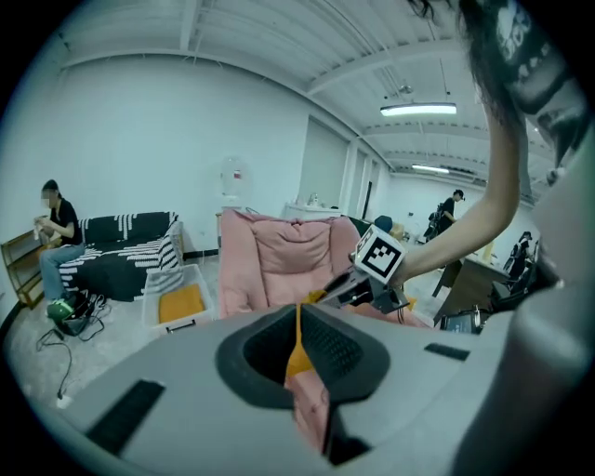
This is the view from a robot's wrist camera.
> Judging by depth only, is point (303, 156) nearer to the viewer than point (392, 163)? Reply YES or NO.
YES
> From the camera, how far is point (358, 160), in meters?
around 3.44 metres
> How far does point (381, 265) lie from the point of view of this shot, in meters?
around 0.21 metres
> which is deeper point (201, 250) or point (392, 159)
point (392, 159)
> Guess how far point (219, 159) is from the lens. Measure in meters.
around 1.50 metres
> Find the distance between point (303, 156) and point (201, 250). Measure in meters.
around 2.26 metres
